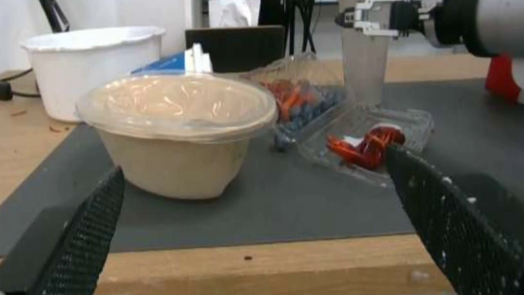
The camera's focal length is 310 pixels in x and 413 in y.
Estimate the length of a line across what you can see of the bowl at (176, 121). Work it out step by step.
Actual size ≈ 13.6 cm
Edges: (176, 75), (176, 198)
Size in pixels = 198 - 75 = 123 px
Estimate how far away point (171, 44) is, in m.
0.799
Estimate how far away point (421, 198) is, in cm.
9.8
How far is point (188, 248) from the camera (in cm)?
24.7
